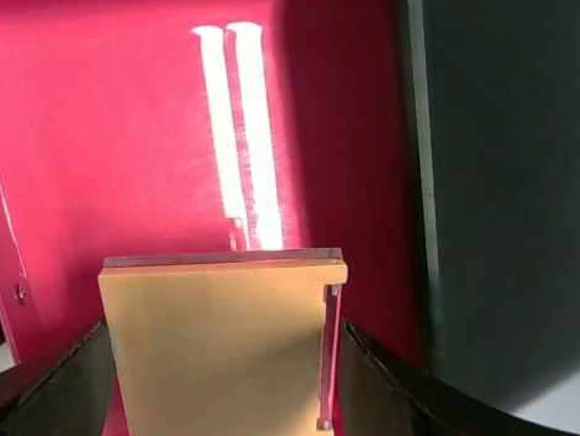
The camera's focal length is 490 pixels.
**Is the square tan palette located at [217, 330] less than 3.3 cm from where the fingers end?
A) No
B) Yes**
B) Yes

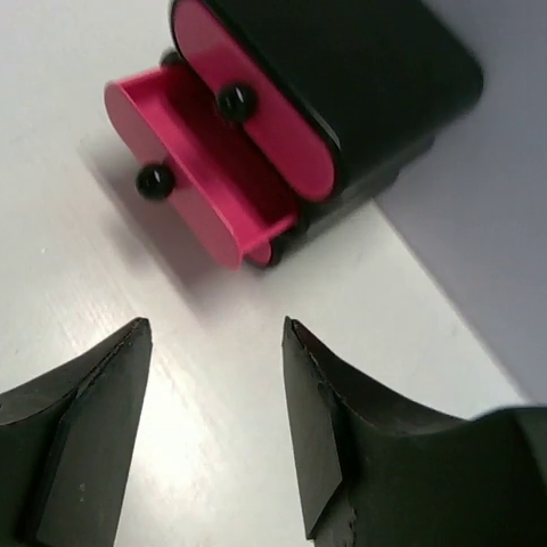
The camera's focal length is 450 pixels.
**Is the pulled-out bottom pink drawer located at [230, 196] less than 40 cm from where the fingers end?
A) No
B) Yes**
B) Yes

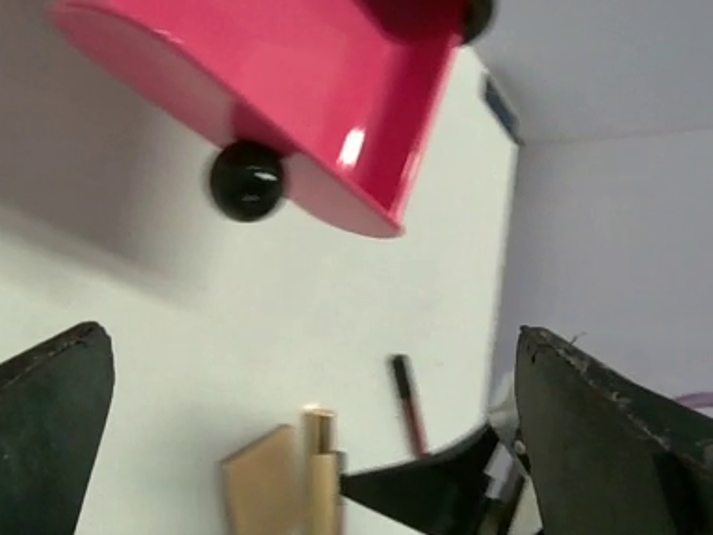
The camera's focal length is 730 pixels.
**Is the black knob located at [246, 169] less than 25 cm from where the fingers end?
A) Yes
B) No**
A) Yes

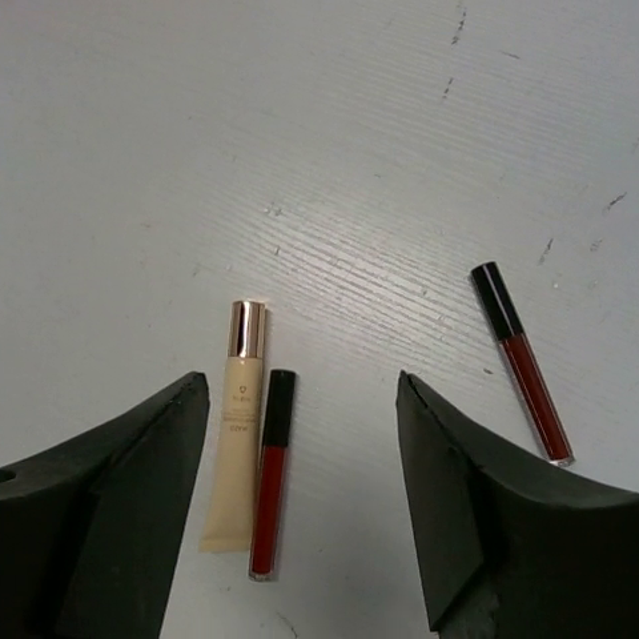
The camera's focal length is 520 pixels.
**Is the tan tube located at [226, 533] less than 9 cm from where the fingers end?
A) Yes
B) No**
B) No

